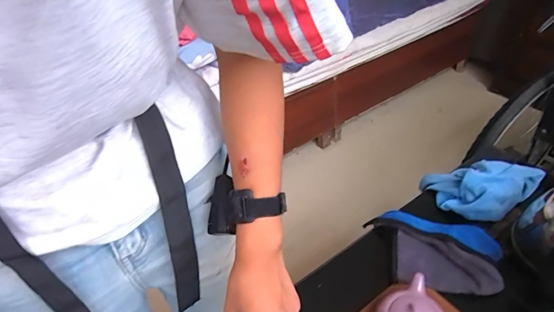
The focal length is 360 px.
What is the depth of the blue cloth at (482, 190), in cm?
72.6
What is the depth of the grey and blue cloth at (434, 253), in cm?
63.0
